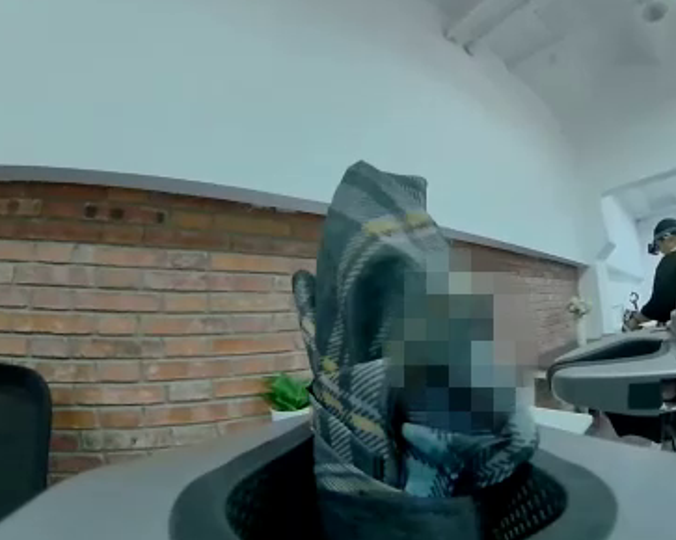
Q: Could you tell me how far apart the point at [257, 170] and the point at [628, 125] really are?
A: Approx. 307.8 cm.
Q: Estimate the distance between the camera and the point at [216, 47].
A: Approx. 74.3 cm.
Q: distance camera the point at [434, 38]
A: Approx. 131.5 cm.
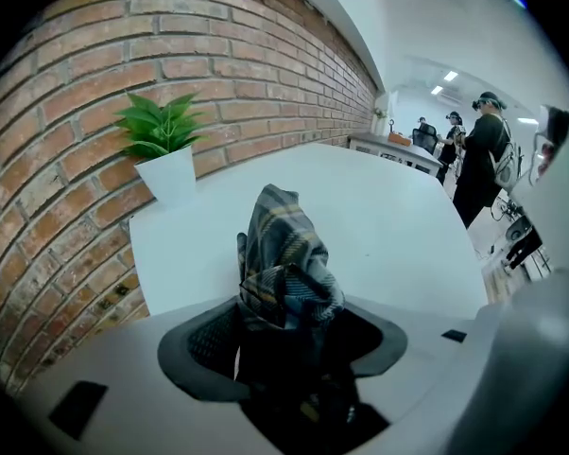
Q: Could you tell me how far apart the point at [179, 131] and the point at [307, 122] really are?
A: Approx. 61.7 cm.
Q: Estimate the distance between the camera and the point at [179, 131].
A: Approx. 18.6 cm.
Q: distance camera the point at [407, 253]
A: Approx. 16.2 cm.
